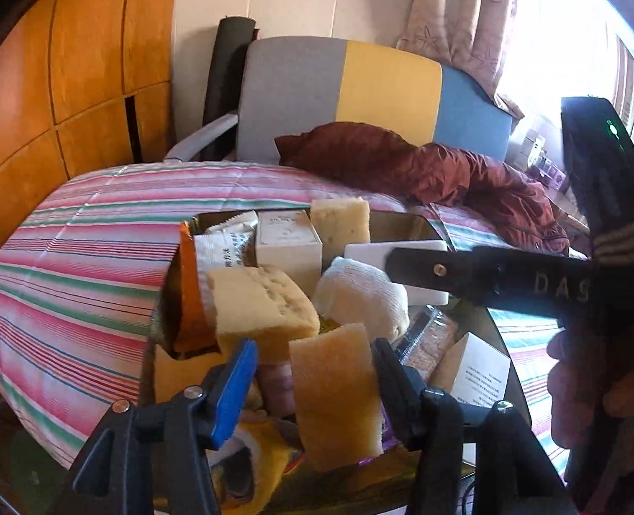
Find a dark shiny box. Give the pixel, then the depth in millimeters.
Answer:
[402,222], 301 millimeters

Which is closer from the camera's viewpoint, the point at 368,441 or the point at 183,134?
the point at 368,441

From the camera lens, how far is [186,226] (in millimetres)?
217

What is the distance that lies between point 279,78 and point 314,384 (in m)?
1.006

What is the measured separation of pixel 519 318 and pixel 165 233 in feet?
1.642

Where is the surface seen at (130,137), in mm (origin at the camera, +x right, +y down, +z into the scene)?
(-795, -537, 808)

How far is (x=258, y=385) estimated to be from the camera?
153mm

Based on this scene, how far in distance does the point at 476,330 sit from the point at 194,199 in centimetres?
41.3

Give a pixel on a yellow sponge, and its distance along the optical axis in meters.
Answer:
(335,396), 0.097 meters

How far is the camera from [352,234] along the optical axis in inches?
9.54

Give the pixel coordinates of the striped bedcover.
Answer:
(88, 274)

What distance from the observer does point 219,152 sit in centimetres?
98.6

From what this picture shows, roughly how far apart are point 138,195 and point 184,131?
1.042 m

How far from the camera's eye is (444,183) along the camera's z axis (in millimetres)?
393

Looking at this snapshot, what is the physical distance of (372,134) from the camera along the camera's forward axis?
419mm

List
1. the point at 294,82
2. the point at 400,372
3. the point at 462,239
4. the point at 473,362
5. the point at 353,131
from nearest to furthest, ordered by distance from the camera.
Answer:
the point at 400,372 < the point at 473,362 < the point at 462,239 < the point at 353,131 < the point at 294,82

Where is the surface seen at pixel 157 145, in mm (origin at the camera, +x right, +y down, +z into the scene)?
(-786, -573, 1014)

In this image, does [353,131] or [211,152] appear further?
[211,152]

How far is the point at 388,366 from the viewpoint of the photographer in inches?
3.63

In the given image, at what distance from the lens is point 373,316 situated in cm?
17.7

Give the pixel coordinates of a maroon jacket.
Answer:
[402, 161]
